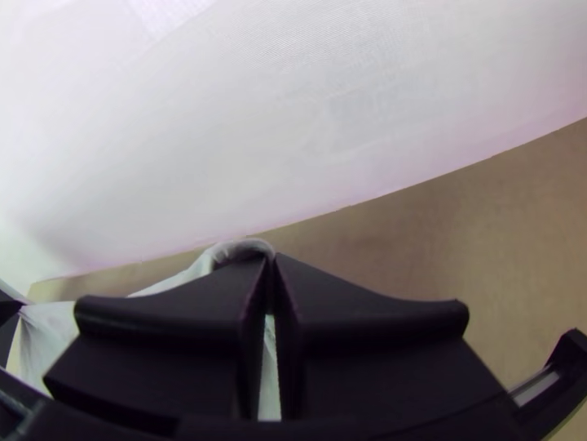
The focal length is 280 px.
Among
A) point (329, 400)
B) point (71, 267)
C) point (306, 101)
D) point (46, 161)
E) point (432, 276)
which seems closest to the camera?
point (329, 400)

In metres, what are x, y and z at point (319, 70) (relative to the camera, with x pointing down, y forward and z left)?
(-0.102, 0.173, -0.020)

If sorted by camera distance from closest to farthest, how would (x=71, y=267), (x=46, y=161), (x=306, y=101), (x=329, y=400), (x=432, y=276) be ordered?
(x=329, y=400), (x=432, y=276), (x=306, y=101), (x=46, y=161), (x=71, y=267)

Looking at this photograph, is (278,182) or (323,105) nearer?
(323,105)

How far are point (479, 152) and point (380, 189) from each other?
0.103m

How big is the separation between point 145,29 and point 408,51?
0.614 feet

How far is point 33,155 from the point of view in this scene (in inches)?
8.34

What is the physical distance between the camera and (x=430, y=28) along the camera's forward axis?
14.4 cm

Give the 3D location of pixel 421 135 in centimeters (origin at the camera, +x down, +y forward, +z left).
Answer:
(-6.9, 21.2, -10.9)

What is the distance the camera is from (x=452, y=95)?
0.183 metres

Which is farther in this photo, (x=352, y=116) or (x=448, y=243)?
(x=352, y=116)

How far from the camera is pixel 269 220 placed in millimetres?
272

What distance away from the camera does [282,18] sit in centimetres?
14.4

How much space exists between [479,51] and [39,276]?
34.88 inches

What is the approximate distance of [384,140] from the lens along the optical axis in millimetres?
218

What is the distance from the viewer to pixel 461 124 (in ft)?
0.663

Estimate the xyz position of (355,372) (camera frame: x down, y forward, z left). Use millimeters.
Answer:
(23, 38, -10)

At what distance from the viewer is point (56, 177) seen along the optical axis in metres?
0.239

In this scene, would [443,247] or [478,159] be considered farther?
[478,159]

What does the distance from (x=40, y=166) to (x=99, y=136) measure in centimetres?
12.1

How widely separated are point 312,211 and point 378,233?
7.1 cm

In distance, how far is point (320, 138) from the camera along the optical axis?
0.217 meters

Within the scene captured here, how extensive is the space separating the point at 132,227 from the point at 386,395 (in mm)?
340
